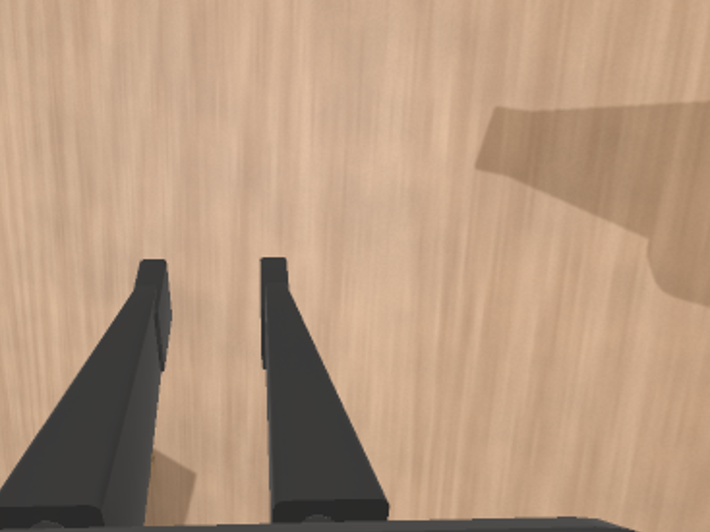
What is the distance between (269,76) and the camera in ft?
0.80

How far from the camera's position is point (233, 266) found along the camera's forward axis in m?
0.28

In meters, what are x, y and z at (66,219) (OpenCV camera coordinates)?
(-0.133, -0.021, 0.301)

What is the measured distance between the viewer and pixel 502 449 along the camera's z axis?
0.27m

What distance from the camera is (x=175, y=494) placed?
335 mm

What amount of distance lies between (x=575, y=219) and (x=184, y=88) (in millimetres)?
149

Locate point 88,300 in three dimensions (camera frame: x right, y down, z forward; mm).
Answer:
(-126, 17, 313)

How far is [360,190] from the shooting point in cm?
24.9

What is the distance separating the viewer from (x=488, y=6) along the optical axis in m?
0.21

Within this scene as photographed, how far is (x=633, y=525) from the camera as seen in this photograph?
259 millimetres

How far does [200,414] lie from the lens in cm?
31.2

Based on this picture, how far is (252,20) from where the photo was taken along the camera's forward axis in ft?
0.79

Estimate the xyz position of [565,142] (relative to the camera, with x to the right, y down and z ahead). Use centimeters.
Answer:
(6.5, -3.9, 22.1)
